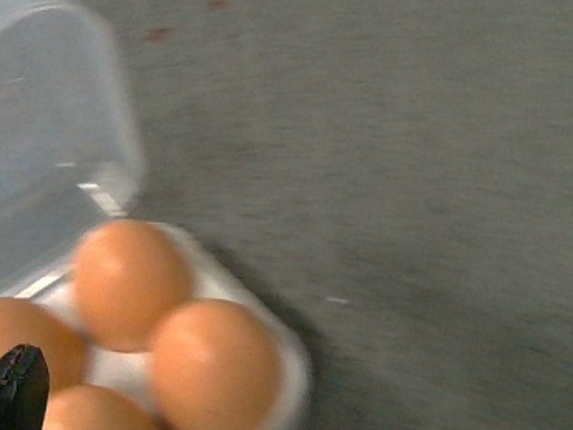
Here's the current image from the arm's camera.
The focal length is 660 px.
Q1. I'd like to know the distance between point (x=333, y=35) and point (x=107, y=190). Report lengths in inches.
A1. 7.7in or so.

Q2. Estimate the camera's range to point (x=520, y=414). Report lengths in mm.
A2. Point (x=520, y=414) sits about 226mm away.

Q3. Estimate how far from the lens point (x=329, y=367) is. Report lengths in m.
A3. Approximately 0.245m.

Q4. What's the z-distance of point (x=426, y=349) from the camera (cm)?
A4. Roughly 24.6cm.

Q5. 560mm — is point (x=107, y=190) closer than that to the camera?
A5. yes

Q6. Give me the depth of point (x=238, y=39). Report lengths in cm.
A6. Point (x=238, y=39) sits about 39.9cm away.

